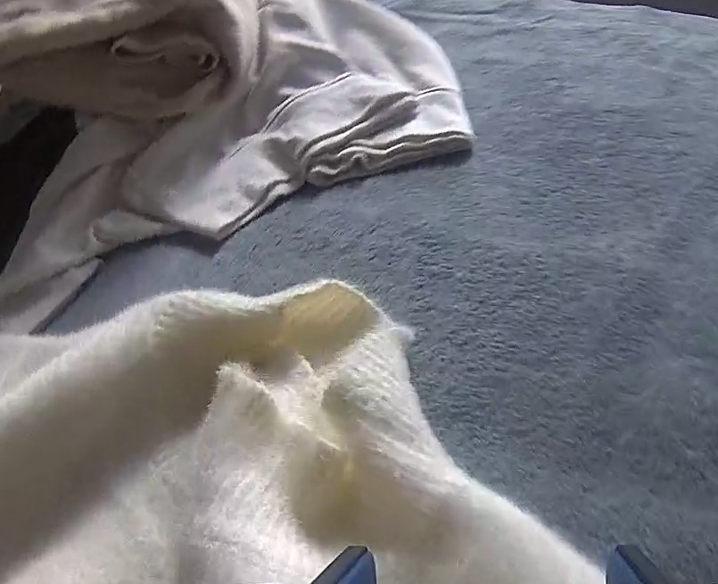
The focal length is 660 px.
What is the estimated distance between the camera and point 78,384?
24.4 centimetres

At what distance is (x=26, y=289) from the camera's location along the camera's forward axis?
0.369 meters

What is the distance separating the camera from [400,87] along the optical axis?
42.2 centimetres

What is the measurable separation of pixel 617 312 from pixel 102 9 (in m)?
0.390

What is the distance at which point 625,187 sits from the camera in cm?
32.5

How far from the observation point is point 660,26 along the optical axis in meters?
0.500

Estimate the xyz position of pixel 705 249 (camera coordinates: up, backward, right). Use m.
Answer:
(0.024, -0.278, 0.157)

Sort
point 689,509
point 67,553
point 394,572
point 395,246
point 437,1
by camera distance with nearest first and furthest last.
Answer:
point 394,572, point 689,509, point 67,553, point 395,246, point 437,1

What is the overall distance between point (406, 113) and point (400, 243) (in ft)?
0.418

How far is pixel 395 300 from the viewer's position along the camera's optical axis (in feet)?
0.972

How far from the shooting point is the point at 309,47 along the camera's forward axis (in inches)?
18.63

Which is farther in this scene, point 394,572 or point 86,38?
point 86,38

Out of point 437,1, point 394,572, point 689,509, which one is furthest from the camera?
point 437,1

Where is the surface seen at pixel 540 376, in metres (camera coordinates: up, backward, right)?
(-0.032, -0.244, 0.069)

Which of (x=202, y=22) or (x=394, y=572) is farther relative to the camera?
(x=202, y=22)

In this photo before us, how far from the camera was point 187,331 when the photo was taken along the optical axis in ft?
0.834

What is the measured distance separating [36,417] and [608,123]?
1.132 feet

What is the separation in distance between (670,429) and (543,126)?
0.767ft

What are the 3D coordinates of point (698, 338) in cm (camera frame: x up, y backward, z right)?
(-1.6, -23.9, 13.4)

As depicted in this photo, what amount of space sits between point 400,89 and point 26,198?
0.263 m

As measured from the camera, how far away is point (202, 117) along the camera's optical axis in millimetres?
434

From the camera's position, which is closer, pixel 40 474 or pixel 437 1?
pixel 40 474

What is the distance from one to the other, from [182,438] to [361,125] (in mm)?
236
